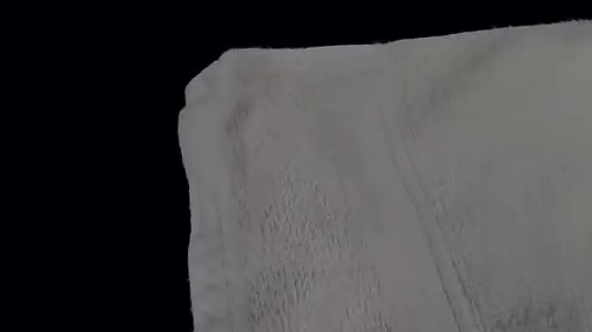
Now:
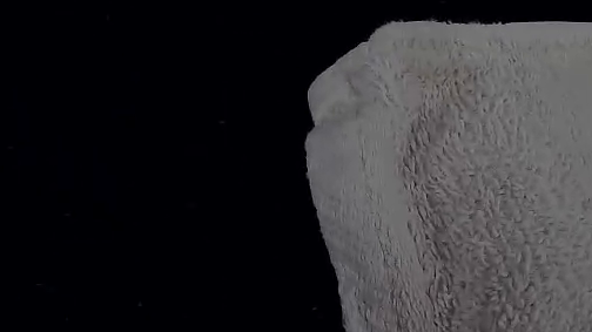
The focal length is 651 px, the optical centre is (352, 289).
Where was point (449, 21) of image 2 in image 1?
[269, 48]
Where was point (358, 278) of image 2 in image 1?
[198, 187]
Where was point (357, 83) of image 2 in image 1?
[211, 86]
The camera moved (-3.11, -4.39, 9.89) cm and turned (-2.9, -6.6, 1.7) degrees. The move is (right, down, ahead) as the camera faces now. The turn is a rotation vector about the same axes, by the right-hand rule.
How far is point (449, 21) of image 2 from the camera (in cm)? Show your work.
In image 1: (269, 48)
Lens distortion: too large to triangulate
Depth by eye ≈ 14.6 cm
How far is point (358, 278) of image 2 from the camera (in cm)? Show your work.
In image 1: (198, 187)
Lens distortion: too large to triangulate
Depth by eye ≈ 12.5 cm
